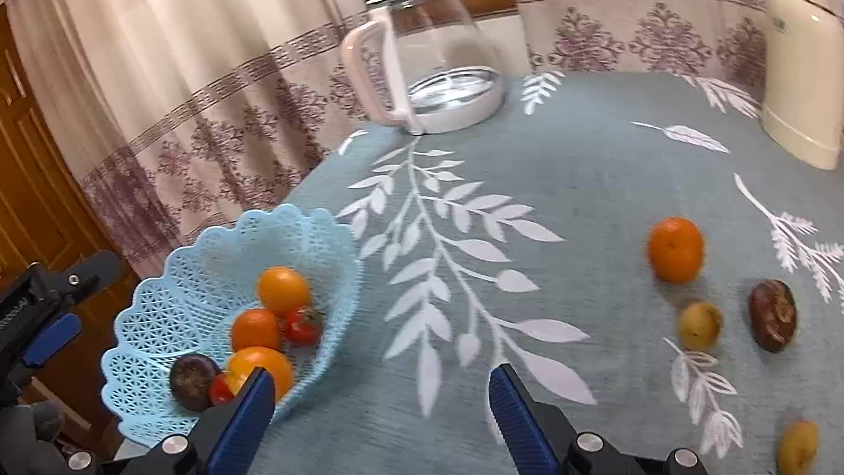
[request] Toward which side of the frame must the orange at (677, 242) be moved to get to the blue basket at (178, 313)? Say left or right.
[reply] left
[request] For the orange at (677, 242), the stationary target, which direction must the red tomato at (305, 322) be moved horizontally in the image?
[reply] right
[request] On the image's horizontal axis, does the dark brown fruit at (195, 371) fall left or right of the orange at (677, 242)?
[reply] left
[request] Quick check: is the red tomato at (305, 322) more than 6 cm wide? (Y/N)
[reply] N
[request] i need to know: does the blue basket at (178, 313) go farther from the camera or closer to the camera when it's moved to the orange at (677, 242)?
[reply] closer
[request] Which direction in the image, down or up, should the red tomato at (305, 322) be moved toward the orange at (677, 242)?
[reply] up
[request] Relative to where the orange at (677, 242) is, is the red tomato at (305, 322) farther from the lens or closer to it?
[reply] farther
